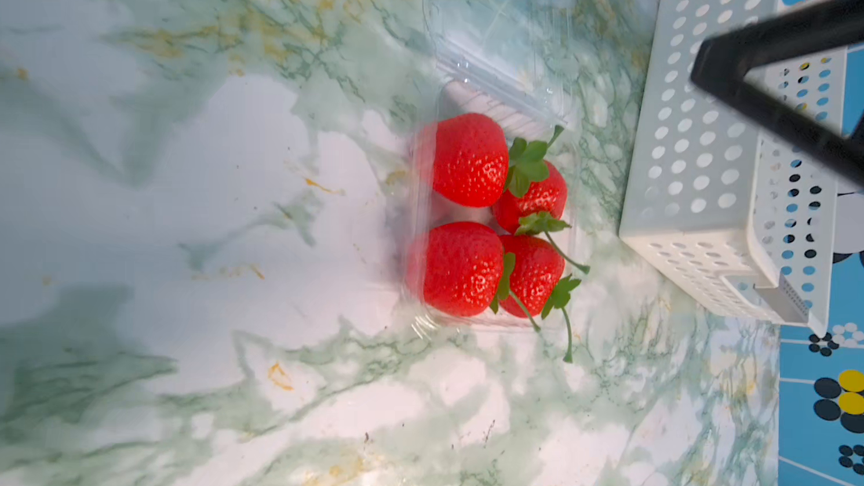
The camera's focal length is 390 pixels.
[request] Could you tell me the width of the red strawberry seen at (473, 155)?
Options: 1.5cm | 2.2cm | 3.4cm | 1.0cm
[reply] 3.4cm
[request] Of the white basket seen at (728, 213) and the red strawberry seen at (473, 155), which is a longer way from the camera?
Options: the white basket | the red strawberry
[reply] the white basket
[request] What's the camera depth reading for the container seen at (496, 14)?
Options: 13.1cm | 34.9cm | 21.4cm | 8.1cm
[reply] 21.4cm
